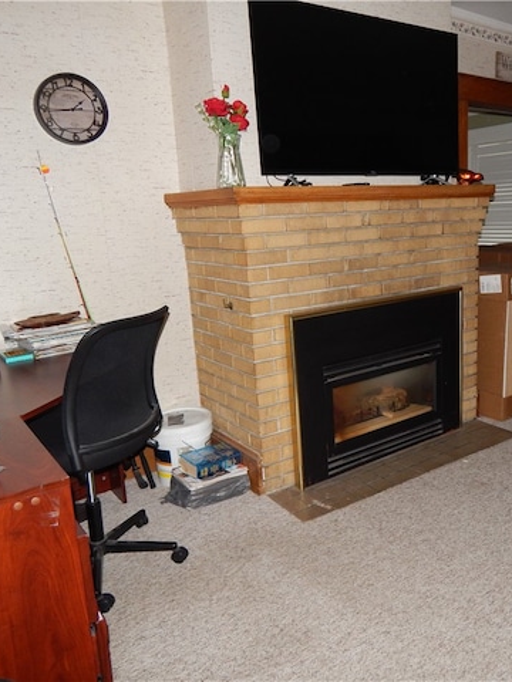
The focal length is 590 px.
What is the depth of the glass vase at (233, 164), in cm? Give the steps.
Opposite edges: (229, 135), (231, 187)
Physical size ≈ 23.4 cm
Apparent size = √((231 − 229)² + (187 − 135)²) = 52 px
Depth = focal length × physical size / apparent size = 590 × 23.4 / 52 = 265.5 cm
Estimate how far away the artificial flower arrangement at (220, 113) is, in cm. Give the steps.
Opposite edges: (211, 96), (239, 136)
Physical size ≈ 21.2 cm
Apparent size = √((239 − 211)² + (136 − 96)²) = 49 px
Depth = focal length × physical size / apparent size = 590 × 21.2 / 49 = 255.3 cm
